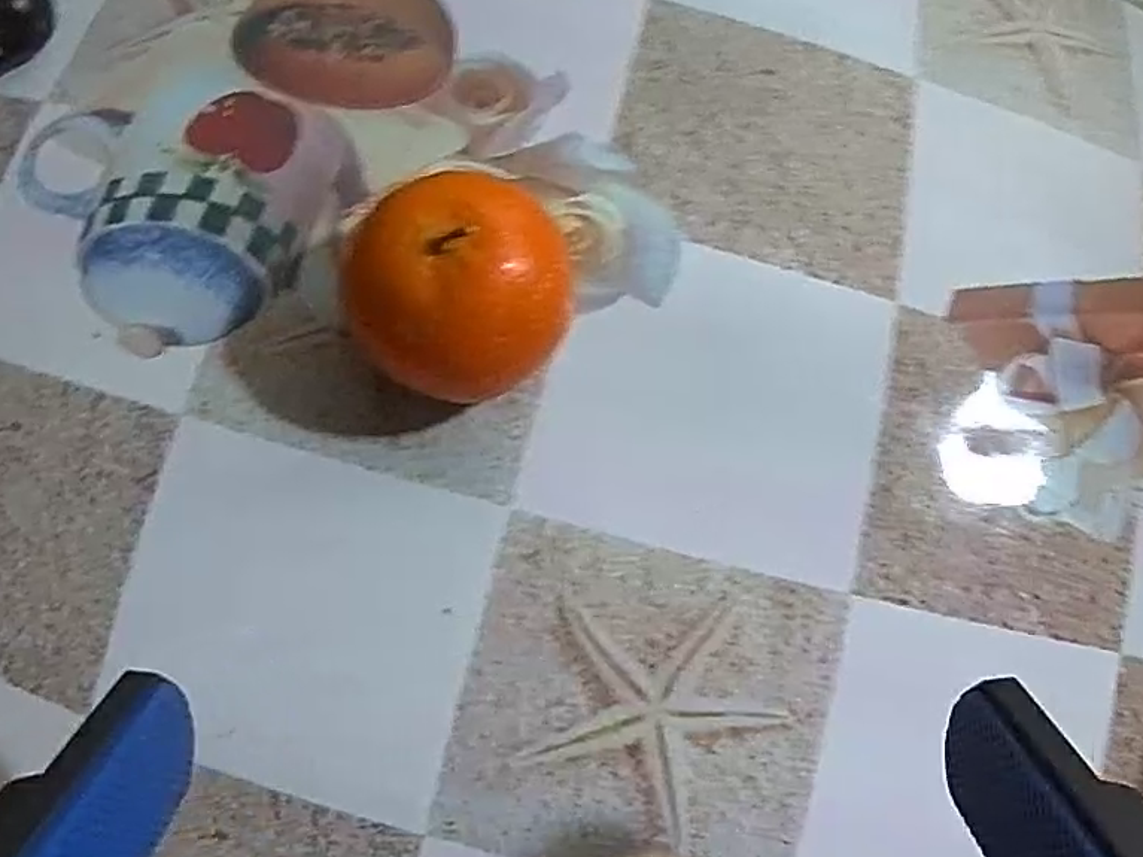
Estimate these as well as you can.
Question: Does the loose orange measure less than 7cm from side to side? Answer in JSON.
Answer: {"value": true}

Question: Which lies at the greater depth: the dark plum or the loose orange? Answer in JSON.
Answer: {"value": "dark plum"}

